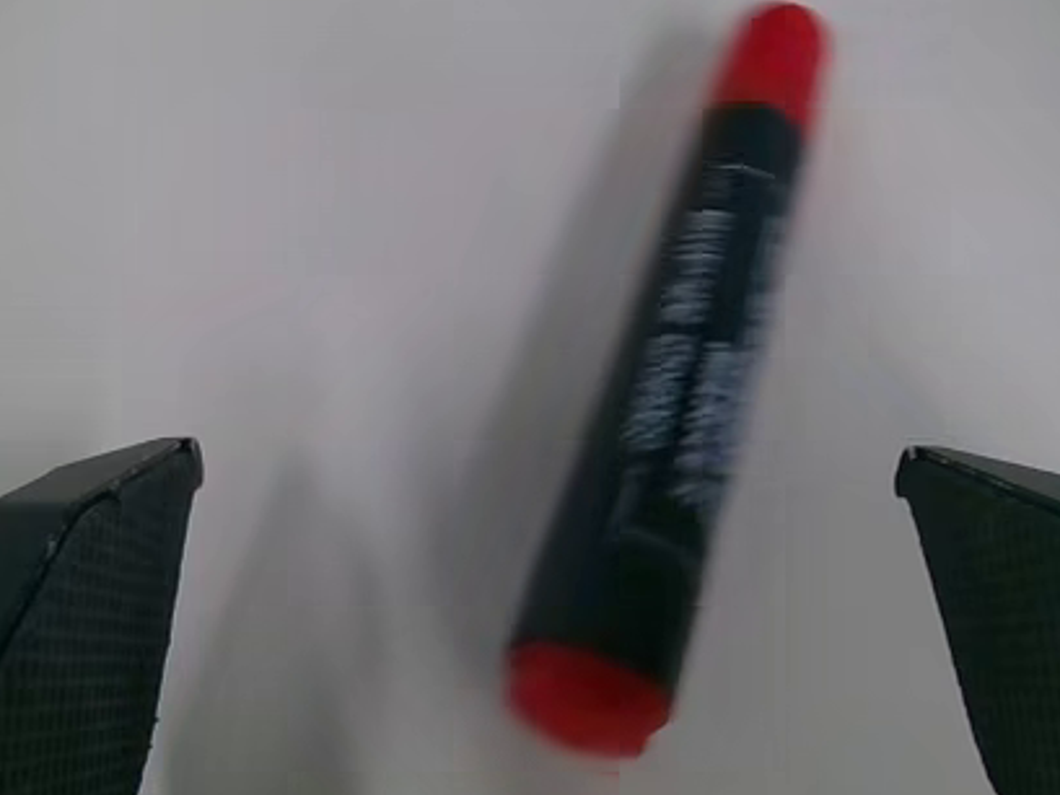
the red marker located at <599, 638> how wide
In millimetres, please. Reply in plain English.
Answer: I'd put it at 18 mm.
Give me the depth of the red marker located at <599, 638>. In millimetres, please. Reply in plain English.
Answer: I'd estimate 114 mm.
